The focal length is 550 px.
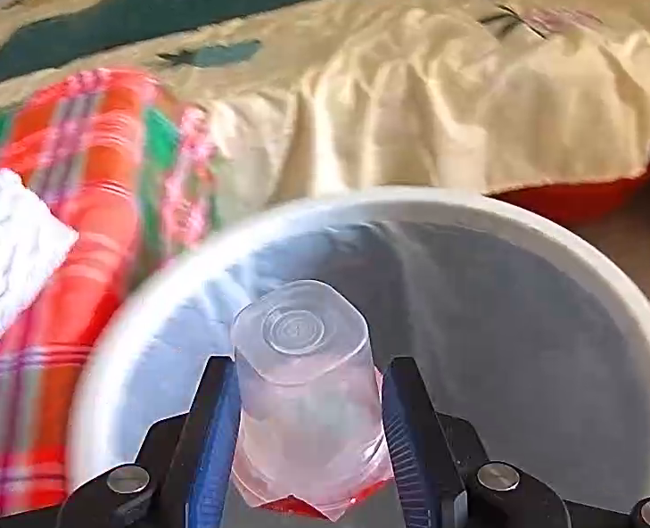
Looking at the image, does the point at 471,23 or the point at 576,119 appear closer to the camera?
the point at 576,119

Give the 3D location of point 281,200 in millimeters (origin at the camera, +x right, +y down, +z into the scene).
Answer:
(-51, -75, 641)

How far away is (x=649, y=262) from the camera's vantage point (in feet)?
2.916

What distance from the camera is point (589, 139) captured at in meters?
0.614

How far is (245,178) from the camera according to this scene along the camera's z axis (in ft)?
2.042

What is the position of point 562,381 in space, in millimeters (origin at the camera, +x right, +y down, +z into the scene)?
(117, 58, 248)

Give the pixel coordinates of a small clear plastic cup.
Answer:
(307,399)

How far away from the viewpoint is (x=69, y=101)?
1.432 ft

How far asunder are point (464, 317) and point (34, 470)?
22.7cm

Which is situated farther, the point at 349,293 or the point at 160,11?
the point at 160,11

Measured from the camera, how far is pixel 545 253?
0.250 metres

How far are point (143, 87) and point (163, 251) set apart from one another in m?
0.188

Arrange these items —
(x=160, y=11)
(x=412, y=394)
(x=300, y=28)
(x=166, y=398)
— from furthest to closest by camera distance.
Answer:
(x=160, y=11) > (x=300, y=28) > (x=166, y=398) > (x=412, y=394)

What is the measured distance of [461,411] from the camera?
31.9 centimetres

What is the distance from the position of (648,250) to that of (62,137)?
38.24 inches

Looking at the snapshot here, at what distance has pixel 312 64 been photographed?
1.980 ft

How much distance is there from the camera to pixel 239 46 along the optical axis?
70.4 cm

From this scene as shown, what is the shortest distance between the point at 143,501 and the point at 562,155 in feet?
2.190
